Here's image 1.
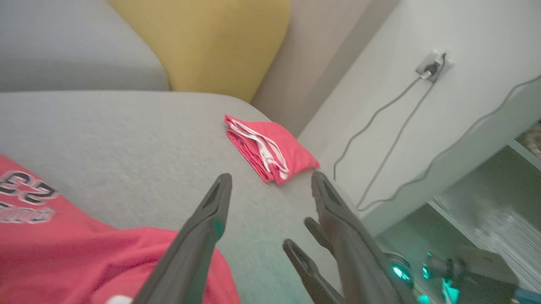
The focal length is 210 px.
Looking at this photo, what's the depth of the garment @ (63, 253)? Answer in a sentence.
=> The garment @ (63, 253) has a depth from the camera of 13.3 centimetres.
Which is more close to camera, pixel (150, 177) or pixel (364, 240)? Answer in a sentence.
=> In the comparison between pixel (150, 177) and pixel (364, 240), the closer to the camera is pixel (364, 240).
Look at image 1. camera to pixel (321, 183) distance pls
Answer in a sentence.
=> Pixel (321, 183) is at a depth of 9.5 centimetres.
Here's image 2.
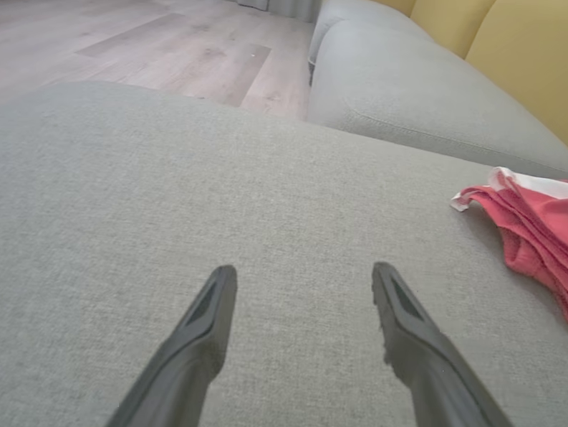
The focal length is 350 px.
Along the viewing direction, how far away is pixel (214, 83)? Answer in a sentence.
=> In this image, the depth of pixel (214, 83) is roughly 161.5 centimetres.
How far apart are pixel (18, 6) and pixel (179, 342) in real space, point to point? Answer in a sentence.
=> The segment joining pixel (18, 6) and pixel (179, 342) has a length of 264.3 centimetres.
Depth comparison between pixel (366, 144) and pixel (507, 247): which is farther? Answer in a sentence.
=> Of pixel (366, 144) and pixel (507, 247), the more remote from the camera is pixel (366, 144).
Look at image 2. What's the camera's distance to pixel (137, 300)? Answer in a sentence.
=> The estimated depth of pixel (137, 300) from the camera is 19.3 centimetres.
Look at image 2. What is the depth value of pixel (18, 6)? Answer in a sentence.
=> The z-distance from the camera to pixel (18, 6) is 198.9 centimetres.
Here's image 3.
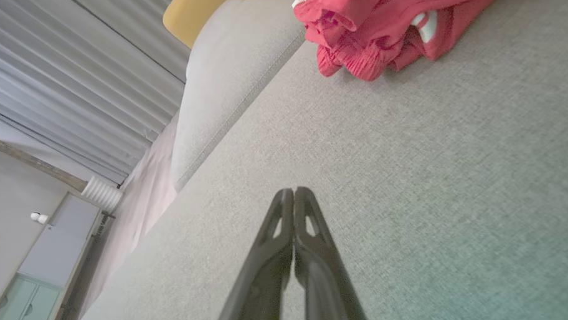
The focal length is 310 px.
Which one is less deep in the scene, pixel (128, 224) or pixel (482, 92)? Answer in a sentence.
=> Between pixel (482, 92) and pixel (128, 224), the nearer to the camera turns out to be pixel (482, 92).
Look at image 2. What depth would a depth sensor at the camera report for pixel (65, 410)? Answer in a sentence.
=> The z-distance from the camera to pixel (65, 410) is 14.9 centimetres.
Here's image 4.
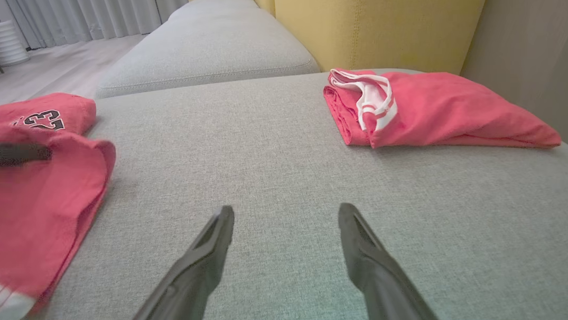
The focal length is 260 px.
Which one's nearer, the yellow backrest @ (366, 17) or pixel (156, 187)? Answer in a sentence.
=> Of the yellow backrest @ (366, 17) and pixel (156, 187), nearest the camera position is pixel (156, 187).
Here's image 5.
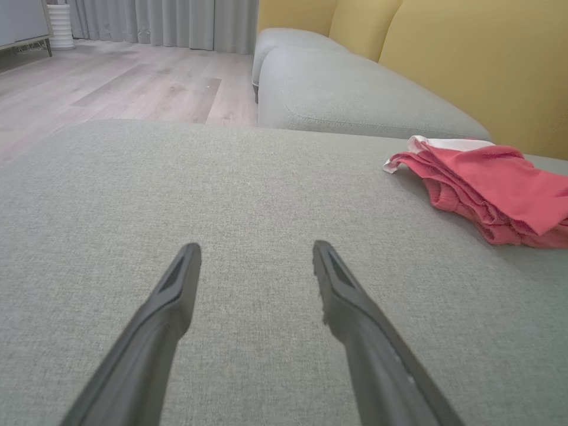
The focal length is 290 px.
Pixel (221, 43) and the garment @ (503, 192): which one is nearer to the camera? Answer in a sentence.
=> For pixel (221, 43) versus the garment @ (503, 192), closer to the camera is the garment @ (503, 192).
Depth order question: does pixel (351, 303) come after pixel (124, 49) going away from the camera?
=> No.
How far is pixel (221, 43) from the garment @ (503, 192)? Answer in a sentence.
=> Going straight from pixel (221, 43) to the garment @ (503, 192) covers 391.5 centimetres.
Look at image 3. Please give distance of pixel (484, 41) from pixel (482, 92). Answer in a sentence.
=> The Euclidean distance from pixel (484, 41) to pixel (482, 92) measures 3.8 centimetres.
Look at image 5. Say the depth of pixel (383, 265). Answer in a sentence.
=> From the lens, pixel (383, 265) is about 24.2 centimetres away.
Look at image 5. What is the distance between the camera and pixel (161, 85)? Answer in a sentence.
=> The z-distance from the camera to pixel (161, 85) is 198.4 centimetres.
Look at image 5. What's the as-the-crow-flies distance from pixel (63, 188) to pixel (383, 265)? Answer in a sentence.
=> The estimated distance from pixel (383, 265) to pixel (63, 188) is 31.4 centimetres.
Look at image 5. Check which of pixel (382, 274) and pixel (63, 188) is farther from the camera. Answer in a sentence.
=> Of pixel (382, 274) and pixel (63, 188), the one farther from the camera is pixel (63, 188).
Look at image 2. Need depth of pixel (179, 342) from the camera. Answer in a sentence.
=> From where the picture was taken, pixel (179, 342) is about 7.6 centimetres away.
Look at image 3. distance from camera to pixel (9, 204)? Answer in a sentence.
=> The distance between the lens and pixel (9, 204) is 272.8 centimetres.
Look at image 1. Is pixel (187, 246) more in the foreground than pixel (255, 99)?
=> Yes.
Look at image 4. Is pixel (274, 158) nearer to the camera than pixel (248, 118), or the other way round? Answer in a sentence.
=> Looking at pixel (248, 118) and pixel (274, 158), the camera sits closer to pixel (274, 158).
